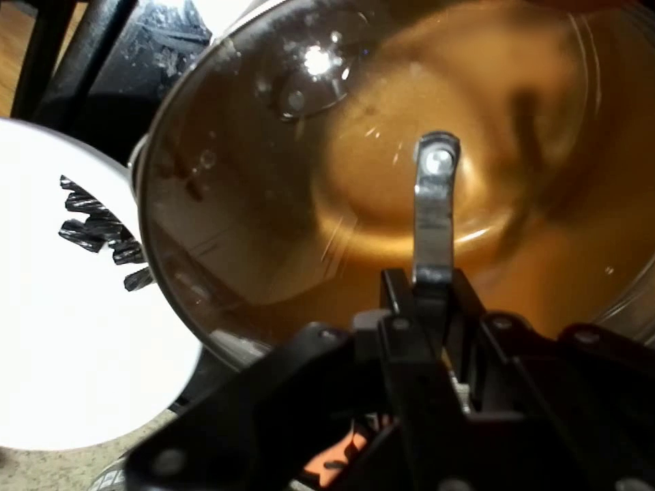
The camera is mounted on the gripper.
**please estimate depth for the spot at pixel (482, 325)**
12.7 centimetres from the camera.

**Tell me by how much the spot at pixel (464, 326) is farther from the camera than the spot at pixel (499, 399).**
Estimated 2.7 centimetres.

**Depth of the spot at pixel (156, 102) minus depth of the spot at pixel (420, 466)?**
Estimated 35.7 centimetres.

